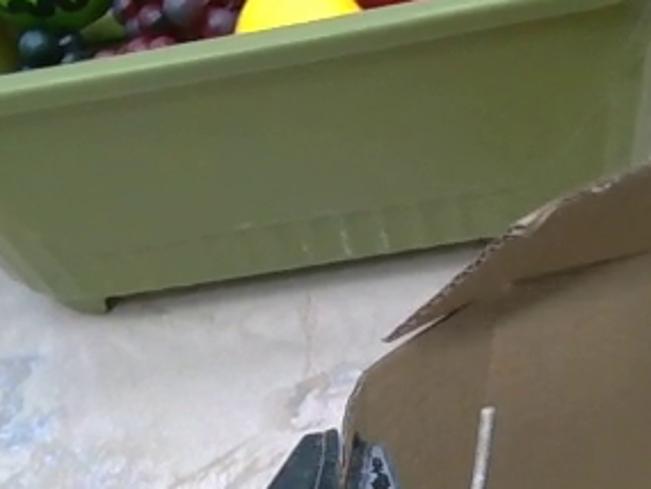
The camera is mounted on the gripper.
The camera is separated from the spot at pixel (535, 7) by 30 cm.
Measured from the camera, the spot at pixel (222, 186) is 37 cm away.
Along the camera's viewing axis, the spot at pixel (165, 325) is 46 cm out.
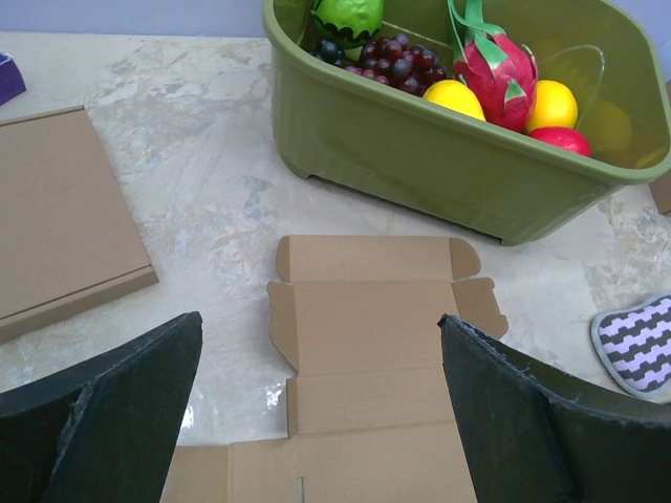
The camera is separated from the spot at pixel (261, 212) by 43 cm.
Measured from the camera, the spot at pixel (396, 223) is 46 cm away.
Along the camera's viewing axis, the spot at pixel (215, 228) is 41 cm out.
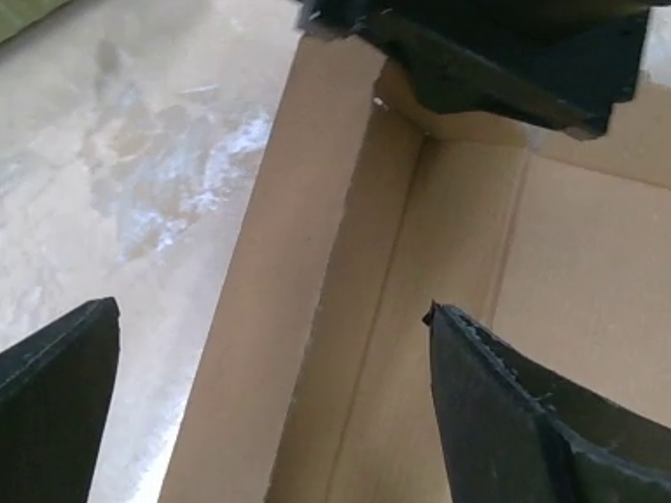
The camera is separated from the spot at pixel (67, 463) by 12 cm.
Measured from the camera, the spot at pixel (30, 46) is 35 cm away.
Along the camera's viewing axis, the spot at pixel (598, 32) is 17 cm out.
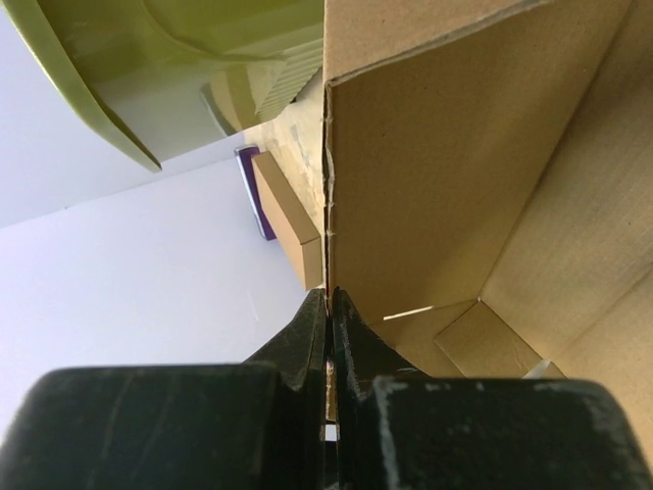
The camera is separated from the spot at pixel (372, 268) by 17 cm.
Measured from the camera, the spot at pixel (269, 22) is 18 cm away.
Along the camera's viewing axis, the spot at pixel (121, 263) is 79 cm out.
